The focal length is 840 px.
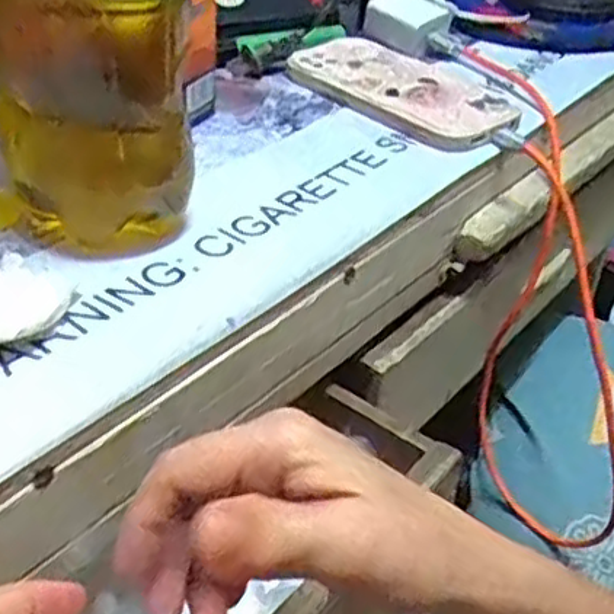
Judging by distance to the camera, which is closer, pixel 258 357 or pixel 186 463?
pixel 186 463

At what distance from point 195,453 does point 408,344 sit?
11.32 inches

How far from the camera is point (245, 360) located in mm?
420

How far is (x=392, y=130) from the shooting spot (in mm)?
563

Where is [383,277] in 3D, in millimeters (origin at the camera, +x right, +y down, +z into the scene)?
(46, -18, 512)

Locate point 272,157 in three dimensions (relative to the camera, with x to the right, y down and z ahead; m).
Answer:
(-0.021, -0.093, 0.531)

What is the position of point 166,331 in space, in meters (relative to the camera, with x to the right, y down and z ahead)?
(-0.064, 0.011, 0.384)

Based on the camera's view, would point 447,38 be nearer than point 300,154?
No

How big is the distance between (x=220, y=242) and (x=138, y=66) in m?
0.105

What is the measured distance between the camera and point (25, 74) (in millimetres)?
389

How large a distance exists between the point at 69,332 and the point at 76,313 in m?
0.014

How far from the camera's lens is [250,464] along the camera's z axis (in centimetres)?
26.6

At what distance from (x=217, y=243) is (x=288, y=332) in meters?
0.061

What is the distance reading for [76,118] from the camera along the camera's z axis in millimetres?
397

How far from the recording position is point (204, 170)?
515 millimetres

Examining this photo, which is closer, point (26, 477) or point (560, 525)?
point (26, 477)

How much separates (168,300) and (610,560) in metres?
0.443

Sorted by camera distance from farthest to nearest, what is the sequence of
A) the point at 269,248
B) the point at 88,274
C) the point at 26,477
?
the point at 269,248 → the point at 88,274 → the point at 26,477

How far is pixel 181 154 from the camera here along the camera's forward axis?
422 millimetres

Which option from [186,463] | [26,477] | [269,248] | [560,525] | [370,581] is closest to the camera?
[370,581]

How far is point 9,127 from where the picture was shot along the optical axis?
404 mm

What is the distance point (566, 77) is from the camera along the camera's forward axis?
789mm

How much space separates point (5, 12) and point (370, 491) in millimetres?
266
